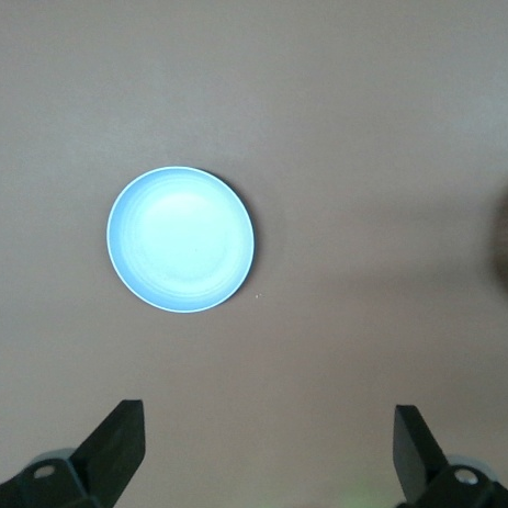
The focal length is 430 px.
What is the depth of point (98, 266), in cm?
60.7
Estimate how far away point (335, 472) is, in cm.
67.7
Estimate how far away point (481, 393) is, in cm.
64.3
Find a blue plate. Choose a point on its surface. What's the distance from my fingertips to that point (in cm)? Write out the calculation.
Where the fingertips would meet: pixel (269, 428), depth ≈ 16.4 cm
Blue plate: pixel (179, 225), depth ≈ 58.7 cm
Forward = object depth − fingertip depth = 58.7 − 16.4 = 42.3 cm
Right of the fingertips ≈ -15.1 cm
Down from the fingertips ≈ -12.1 cm
Straight-line distance = √(forward² + right² + down²) = √(42.3² + (-15.1)² + (-12.1)²) = 46.5 cm
